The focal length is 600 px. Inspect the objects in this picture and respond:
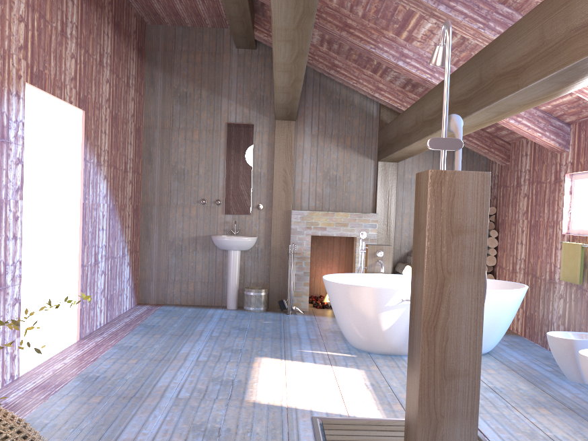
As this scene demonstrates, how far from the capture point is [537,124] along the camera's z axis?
5675 millimetres

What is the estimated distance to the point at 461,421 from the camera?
8.08 feet

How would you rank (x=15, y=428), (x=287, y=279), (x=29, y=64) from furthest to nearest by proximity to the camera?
(x=287, y=279)
(x=29, y=64)
(x=15, y=428)

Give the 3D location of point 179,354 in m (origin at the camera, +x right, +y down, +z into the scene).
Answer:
(-1.00, 1.17, 5.20)

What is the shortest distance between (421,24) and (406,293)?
7.58 ft

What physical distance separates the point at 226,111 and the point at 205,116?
0.91ft

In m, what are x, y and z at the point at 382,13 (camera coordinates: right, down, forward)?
(0.78, -1.83, 5.29)

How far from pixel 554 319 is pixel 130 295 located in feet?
16.0

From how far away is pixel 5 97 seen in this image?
4.06 metres

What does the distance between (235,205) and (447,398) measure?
18.5 feet

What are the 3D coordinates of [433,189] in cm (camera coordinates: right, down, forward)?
(57, -13, 245)

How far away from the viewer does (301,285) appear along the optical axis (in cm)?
770

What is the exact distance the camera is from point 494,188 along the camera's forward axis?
25.3 ft

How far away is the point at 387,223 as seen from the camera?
7.84m

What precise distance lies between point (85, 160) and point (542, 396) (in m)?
4.42

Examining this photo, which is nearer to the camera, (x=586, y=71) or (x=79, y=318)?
(x=586, y=71)

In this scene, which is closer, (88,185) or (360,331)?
(360,331)

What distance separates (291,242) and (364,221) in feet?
3.24

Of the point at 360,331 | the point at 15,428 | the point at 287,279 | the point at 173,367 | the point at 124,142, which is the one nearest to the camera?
the point at 15,428

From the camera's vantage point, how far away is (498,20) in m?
4.13

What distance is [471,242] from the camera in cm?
245

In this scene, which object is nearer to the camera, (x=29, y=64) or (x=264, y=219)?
(x=29, y=64)

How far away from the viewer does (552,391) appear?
4460 mm
